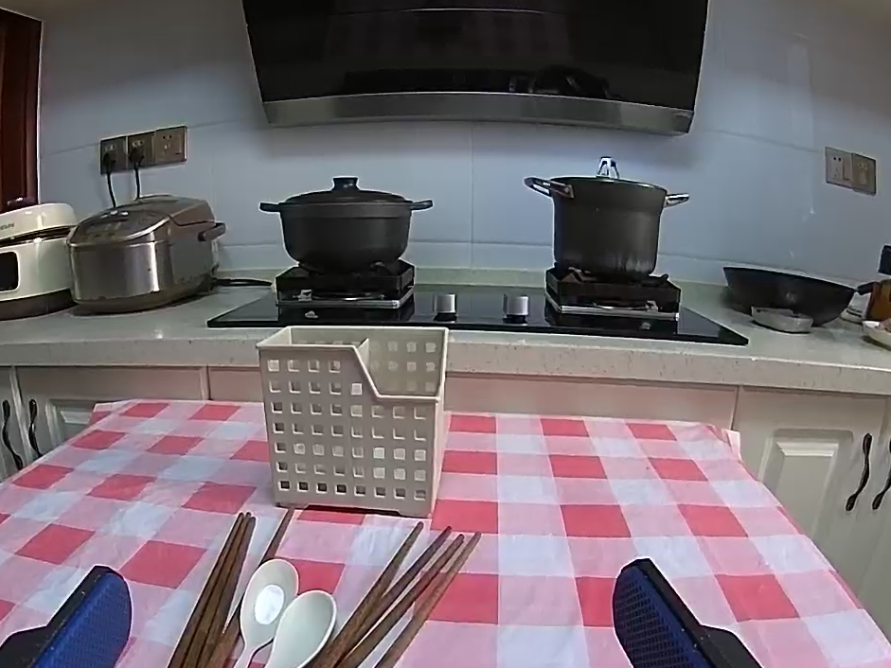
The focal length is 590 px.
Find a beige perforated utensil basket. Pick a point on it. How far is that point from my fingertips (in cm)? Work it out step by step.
Where the fingertips would meet: pixel (377, 570), depth: about 12.9 cm
Beige perforated utensil basket: pixel (356, 426), depth: about 47.1 cm
Forward = object depth - fingertip depth = 47.1 - 12.9 = 34.2 cm
Right of the fingertips: about -1.4 cm
Down from the fingertips: about -2.3 cm
Distance = sqrt(forward^2 + right^2 + down^2) = sqrt(34.2^2 + (-1.4)^2 + (-2.3)^2) = 34.3 cm
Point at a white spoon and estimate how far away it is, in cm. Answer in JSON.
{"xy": [309, 622], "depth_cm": 34.2}
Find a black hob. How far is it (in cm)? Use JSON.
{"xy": [682, 327], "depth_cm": 79.5}
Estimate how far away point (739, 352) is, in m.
0.667
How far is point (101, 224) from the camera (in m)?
0.990
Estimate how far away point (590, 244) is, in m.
0.875
